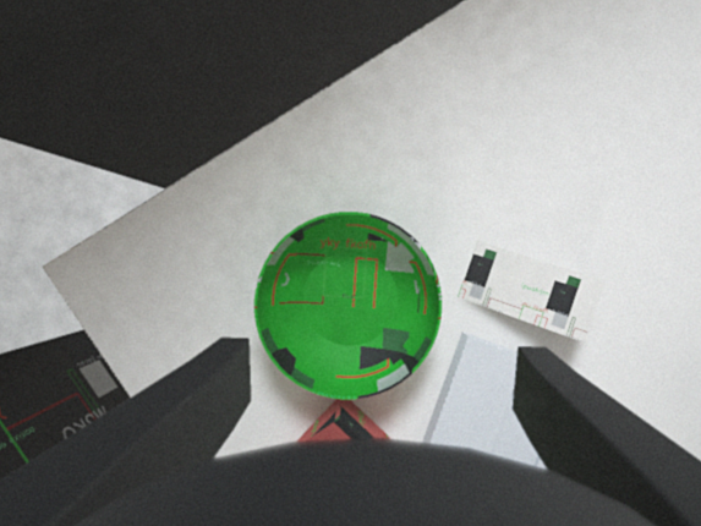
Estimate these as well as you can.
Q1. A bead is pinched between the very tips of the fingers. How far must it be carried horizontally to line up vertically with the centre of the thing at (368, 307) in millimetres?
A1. 17

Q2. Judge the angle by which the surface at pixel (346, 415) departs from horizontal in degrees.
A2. 90

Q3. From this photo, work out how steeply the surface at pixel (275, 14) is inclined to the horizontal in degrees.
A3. 90

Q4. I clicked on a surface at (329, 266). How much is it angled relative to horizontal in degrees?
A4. 0

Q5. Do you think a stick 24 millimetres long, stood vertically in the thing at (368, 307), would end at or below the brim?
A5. Yep

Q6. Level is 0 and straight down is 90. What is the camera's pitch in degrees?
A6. 88

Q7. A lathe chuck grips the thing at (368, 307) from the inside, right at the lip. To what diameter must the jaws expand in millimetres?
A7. 145

